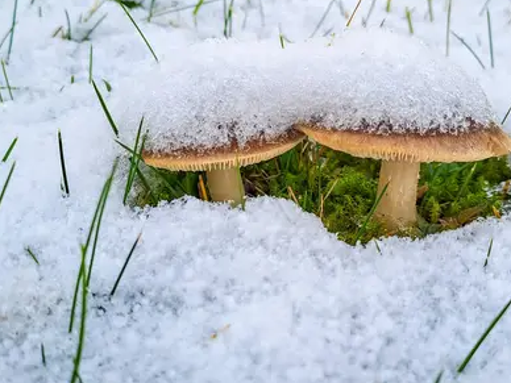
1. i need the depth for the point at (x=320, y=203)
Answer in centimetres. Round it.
30 cm
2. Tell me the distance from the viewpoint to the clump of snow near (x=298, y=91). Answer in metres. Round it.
0.28 m
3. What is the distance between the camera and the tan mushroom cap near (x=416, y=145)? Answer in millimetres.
266 mm
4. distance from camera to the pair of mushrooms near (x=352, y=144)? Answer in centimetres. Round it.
27 cm
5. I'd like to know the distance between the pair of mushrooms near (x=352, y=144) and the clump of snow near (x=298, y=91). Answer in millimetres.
30 mm
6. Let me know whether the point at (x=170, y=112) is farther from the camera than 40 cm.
No
